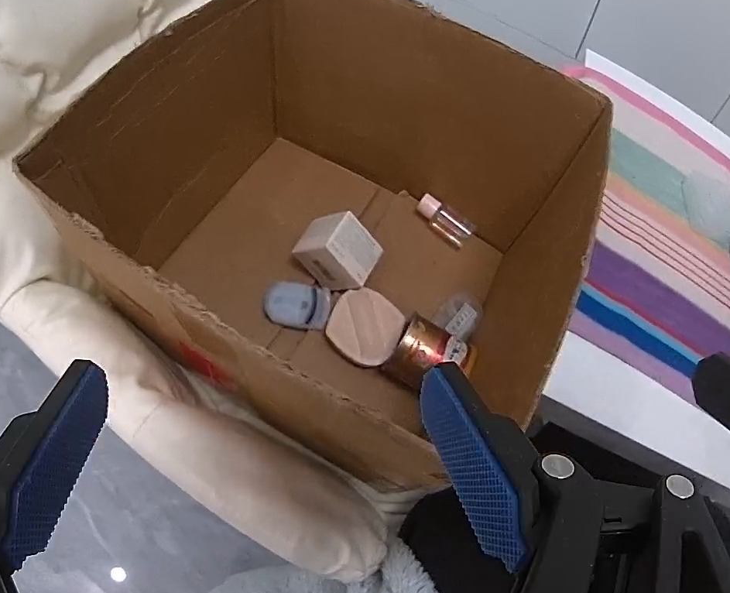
Query: How far back from the lens is the cream padded chair at (18,60) (centimetres)?
Result: 28.8
Query: How far back from the lens is pixel (386,514) (centimetres)?
Result: 38.3
Query: How far back from the lens is pixel (408,170) (centimetres)?
Result: 46.2
Query: How far back from the lens is pixel (73,508) (centimetres)?
Result: 67.3
Query: How far back from the lens is pixel (182,235) (centimetres)?
Result: 43.5
Query: How far back from the lens is pixel (639,421) (centimetres)?
Result: 38.9
Query: Please report the distance between the lens and pixel (596,195). Give it in centimetres.
Result: 25.9
Query: What's the distance to pixel (190,255) from the camera position (centimetres)?
Result: 43.4
